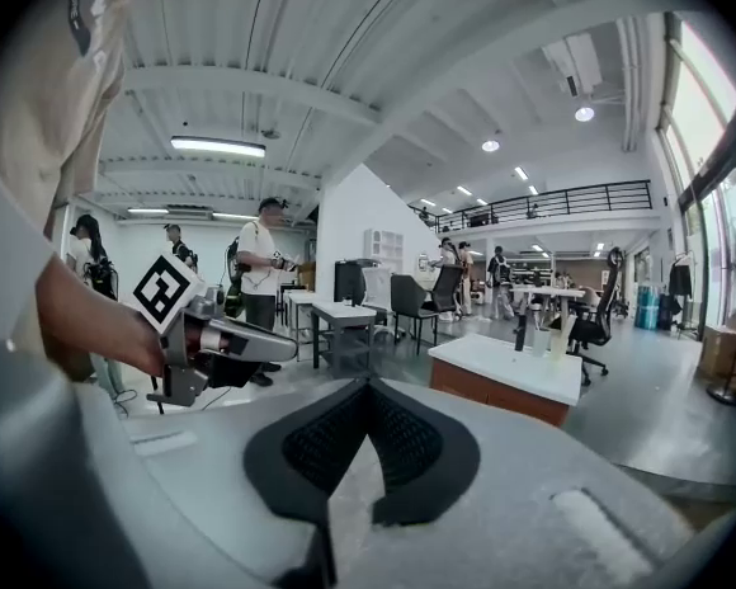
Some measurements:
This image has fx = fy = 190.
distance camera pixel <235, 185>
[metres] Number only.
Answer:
3.113
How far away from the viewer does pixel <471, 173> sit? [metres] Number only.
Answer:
5.404
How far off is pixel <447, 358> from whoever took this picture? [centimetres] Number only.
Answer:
75.0
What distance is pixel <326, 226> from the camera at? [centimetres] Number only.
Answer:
305.6
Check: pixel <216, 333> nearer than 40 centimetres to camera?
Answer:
yes
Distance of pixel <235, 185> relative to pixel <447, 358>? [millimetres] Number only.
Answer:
4567
